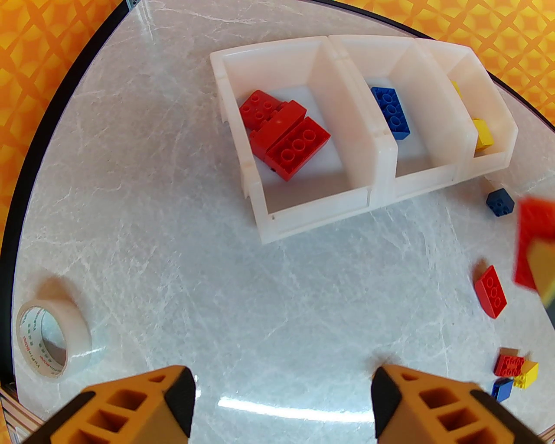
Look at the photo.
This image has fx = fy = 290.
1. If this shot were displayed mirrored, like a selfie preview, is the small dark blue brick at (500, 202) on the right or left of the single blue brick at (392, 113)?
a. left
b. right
a.
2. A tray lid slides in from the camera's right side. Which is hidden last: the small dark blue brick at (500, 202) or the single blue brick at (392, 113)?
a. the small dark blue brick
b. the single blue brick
b.
